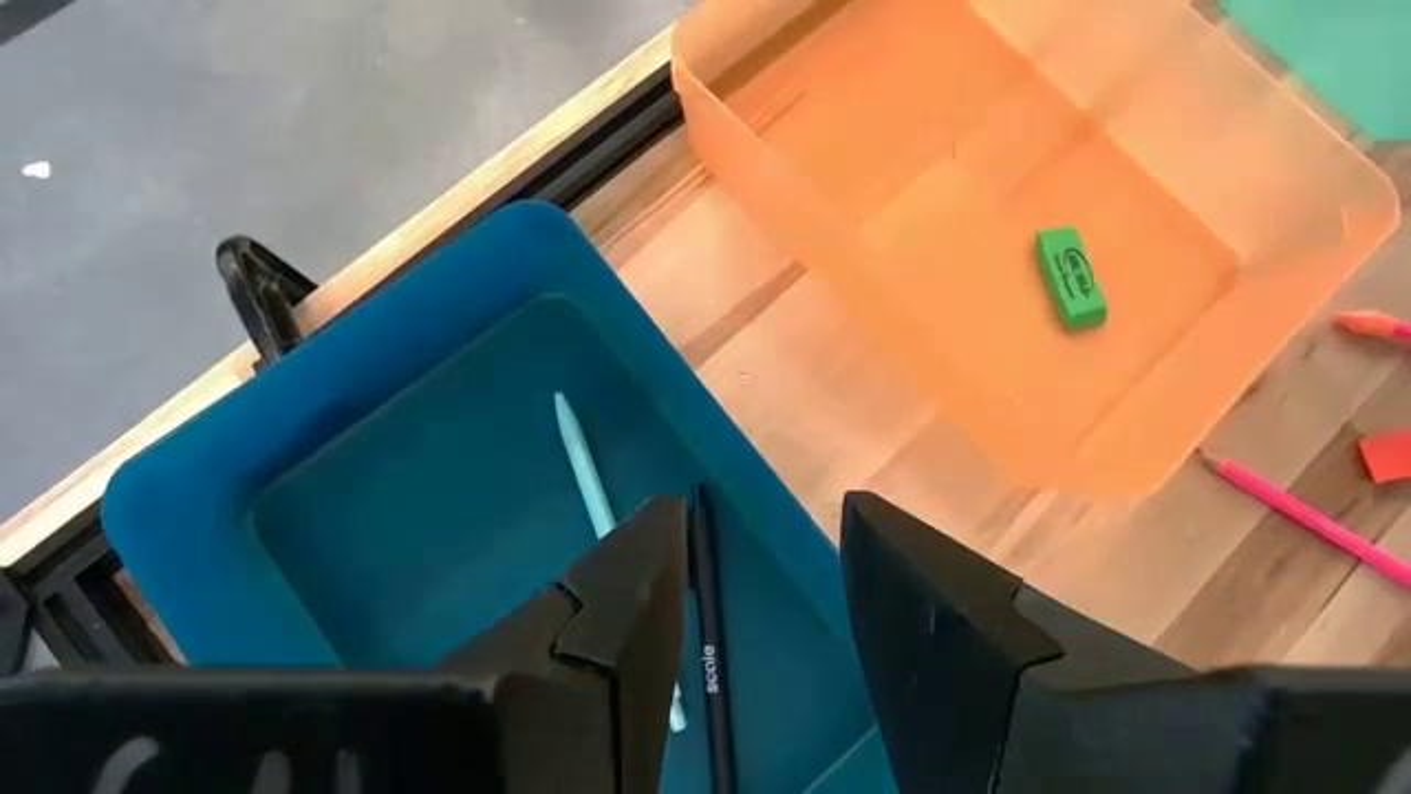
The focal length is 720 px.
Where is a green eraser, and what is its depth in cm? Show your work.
Position in the image: (1068, 281)
Opposite edges: (1053, 228), (1087, 330)
Apparent size = √((1087 - 1053)² + (330 - 228)²) = 108 px
Actual size ≈ 5.1 cm
Distance = focal length × actual size / apparent size = 720 × 5.1 / 108 = 34.0 cm
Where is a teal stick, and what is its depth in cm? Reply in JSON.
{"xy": [587, 477], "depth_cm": 30.3}
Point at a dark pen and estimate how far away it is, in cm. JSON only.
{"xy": [706, 640], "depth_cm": 29.3}
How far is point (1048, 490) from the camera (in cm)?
31.9
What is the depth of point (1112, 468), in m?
0.30
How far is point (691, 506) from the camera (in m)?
0.31
